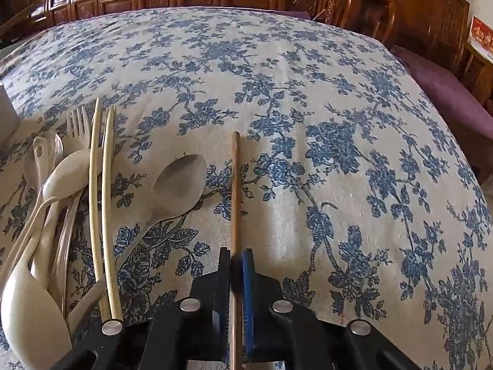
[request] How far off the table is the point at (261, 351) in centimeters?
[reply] 4.6 cm
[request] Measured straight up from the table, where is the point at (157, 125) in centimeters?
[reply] 0.0 cm
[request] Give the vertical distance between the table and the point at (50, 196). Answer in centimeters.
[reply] 1.7 cm
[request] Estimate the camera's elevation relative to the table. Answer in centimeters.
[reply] 12.7 cm
